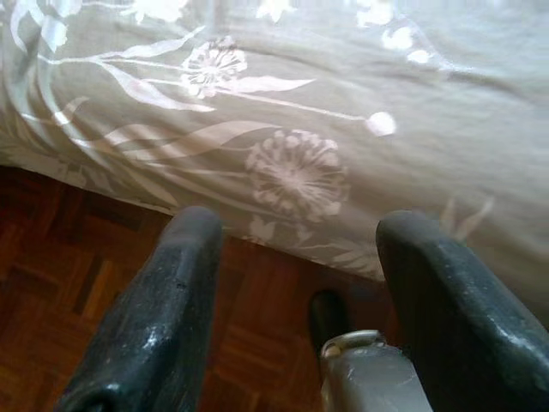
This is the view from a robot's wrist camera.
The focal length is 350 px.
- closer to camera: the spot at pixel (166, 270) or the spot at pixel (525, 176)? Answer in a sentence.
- Of the spot at pixel (166, 270) and the spot at pixel (525, 176), the lower depth value goes to the spot at pixel (166, 270).
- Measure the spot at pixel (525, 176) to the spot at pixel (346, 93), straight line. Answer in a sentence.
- Measured point to point, the spot at pixel (525, 176) and the spot at pixel (346, 93) are 140 mm apart.
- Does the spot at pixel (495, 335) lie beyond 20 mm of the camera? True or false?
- True
